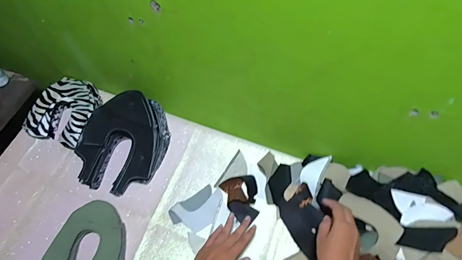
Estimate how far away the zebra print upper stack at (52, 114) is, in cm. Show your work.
Edges: (81, 80), (44, 139)
Real span ≈ 17.9 cm
Apparent span = √((81 - 44)² + (139 - 80)²) = 70 px
Focal length ≈ 310 px
Distance = focal length · real span / apparent span = 310 · 17.9 / 70 = 79.3 cm
